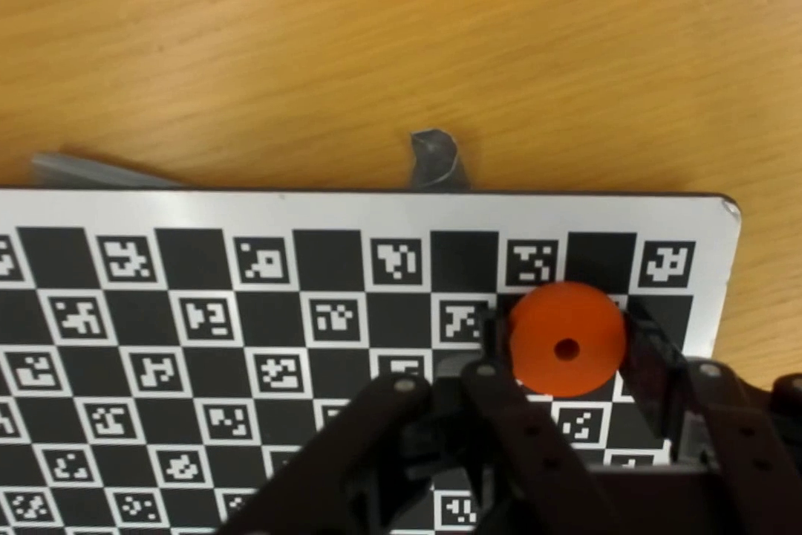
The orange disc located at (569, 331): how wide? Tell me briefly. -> Around 3.3 cm across.
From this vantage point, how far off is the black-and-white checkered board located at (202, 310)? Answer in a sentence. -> That's 16.9 cm.
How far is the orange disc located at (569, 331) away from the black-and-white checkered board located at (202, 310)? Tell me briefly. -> Close to 11.2 cm.
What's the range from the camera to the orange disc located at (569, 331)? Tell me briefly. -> Approximately 15.3 cm.
